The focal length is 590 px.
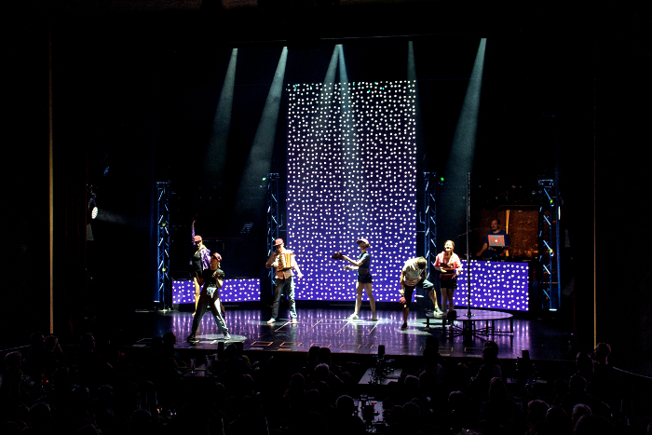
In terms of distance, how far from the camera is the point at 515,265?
13.2 metres

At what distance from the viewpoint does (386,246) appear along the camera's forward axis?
47.7ft

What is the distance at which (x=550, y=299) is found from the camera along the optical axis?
13.0 m

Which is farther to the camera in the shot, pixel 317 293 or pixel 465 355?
pixel 317 293

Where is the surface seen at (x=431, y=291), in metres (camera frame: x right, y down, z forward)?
(2.12, 1.48, 11.84)

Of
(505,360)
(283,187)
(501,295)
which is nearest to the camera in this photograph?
(505,360)

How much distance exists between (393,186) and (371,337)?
202 inches

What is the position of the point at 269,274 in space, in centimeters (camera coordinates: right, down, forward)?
(-140, 141, 1467)

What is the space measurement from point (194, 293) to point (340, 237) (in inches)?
152

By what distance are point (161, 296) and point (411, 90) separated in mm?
7990

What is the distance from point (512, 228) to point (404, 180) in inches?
158

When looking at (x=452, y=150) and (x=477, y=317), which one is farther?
(x=452, y=150)

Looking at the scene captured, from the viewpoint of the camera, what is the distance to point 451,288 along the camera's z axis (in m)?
11.5

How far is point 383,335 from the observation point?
419 inches

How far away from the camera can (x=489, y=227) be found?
16531 mm

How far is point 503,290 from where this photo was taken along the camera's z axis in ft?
43.8

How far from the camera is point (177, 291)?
14.1 metres

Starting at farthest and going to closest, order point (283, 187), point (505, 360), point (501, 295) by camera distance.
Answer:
1. point (283, 187)
2. point (501, 295)
3. point (505, 360)

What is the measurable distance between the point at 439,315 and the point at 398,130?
216 inches

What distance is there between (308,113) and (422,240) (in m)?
4.34

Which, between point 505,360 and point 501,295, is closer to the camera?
point 505,360

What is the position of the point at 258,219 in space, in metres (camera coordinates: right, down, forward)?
(-1.85, 0.05, 16.17)

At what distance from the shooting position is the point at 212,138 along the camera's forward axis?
1652 centimetres
